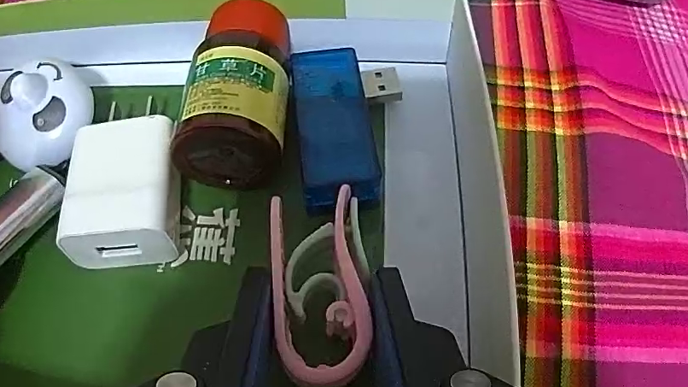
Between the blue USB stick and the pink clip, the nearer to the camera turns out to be the pink clip.
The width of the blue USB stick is 21 millimetres.
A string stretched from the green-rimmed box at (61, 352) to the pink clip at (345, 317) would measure 80 millimetres.
